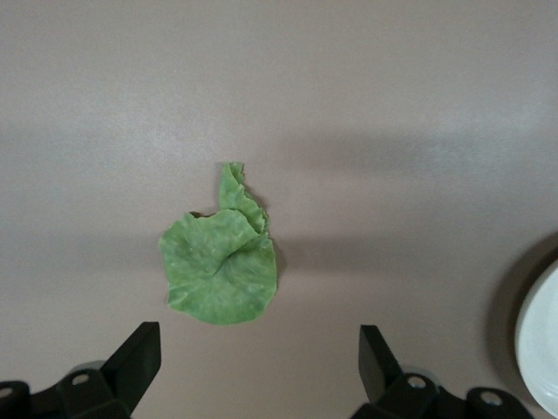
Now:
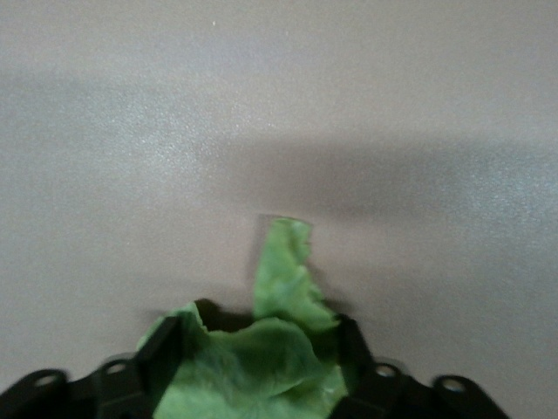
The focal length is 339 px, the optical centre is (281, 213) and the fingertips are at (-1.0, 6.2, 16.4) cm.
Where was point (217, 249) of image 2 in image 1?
[195, 184]
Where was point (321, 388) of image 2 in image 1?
[259, 247]
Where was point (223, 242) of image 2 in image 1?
[198, 179]
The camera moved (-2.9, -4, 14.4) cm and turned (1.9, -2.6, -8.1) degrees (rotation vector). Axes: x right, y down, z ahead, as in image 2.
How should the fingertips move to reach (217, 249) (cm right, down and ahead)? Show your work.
Same point in image 1: (195, 184)
Lens distortion: small
With the camera's turn undone = (195, 184) rotated by (-1.9, 2.6, 8.1) degrees = (215, 185)
Disparity in y = 185 - 249 = -64 px
Pixels from centre = 185 - 213 = -28 px
Depth = (focal length * move down - pixels from centre * move ahead) / disparity = (339 * (-4) - (-28) * 14.4) / (-64) = (-1356 - (-403.2)) / (-64) = -952.8 / (-64) = 14.9 cm
Right of the camera = (x - centre x) * depth / focal length = (217 - 281) * 14.9 / 339 = -2.8 cm
Down from the camera = (y - centre y) * depth / focal length = (249 - 213) * 14.9 / 339 = 1.6 cm
Offset = (right, down, depth) - fingertips = (-2.8, 1.6, 14.9) - (-1.0, 6.2, 16.4) = (-1.8, -4.6, -1.5) cm
Would closing now pinch that exact spot? no
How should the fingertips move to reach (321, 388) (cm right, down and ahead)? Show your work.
Same point in image 1: (259, 247)
Lens distortion: small
With the camera's turn undone = (259, 247) rotated by (-1.9, 2.6, 8.1) degrees = (269, 256)
Disparity in y = 256 - 388 = -132 px
Pixels from centre = 256 - 213 = 43 px
Depth = (focal length * move down - pixels from centre * move ahead) / disparity = (339 * (-4) - 43 * 14.4) / (-132) = (-1356 - 619.2) / (-132) = -1975.2 / (-132) = 15.0 cm
Right of the camera = (x - centre x) * depth / focal length = (321 - 281) * 15.0 / 339 = 1.8 cm
Down from the camera = (y - centre y) * depth / focal length = (388 - 213) * 15.0 / 339 = 7.7 cm
Offset = (right, down, depth) - fingertips = (1.8, 7.7, 15.0) - (-1.0, 6.2, 16.4) = (2.8, 1.5, -1.4) cm
Would closing now pinch that exact spot? maybe
